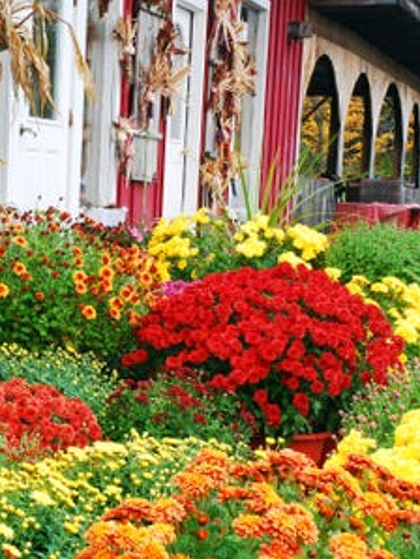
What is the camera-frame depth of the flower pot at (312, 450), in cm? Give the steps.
Opposite edges: (292, 436), (327, 457)
True size across the line of sight ≈ 18.1 cm
Size in the image = sqrt((327 - 292)^2 + (457 - 436)^2) = 41 px
Focal length ≈ 1220 px
Distance from the camera = focal length * true size / size in the image = 1220 * 18.1 / 41 = 538.6 cm
